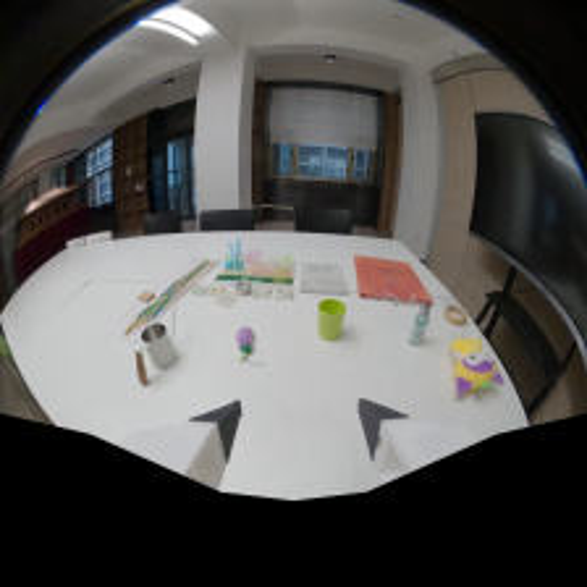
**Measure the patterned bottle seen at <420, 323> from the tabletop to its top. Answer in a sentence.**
As it sits, the patterned bottle seen at <420, 323> is 10.5 cm tall.

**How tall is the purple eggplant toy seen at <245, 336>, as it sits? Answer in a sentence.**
As it sits, the purple eggplant toy seen at <245, 336> is 2.7 cm tall.

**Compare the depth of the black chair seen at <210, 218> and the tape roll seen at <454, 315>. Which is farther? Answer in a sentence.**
When the black chair seen at <210, 218> and the tape roll seen at <454, 315> are compared by camera distance, the farther is the black chair.

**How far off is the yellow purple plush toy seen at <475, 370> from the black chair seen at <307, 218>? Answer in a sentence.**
The real-world distance between the black chair seen at <307, 218> and the yellow purple plush toy seen at <475, 370> is approximately 173.0 cm.

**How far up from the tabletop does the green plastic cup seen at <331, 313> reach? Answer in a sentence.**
In this pose, the height of the green plastic cup seen at <331, 313> is 8.8 cm.

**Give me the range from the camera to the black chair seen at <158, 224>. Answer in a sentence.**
The z-distance from the camera to the black chair seen at <158, 224> is 195.0 cm.

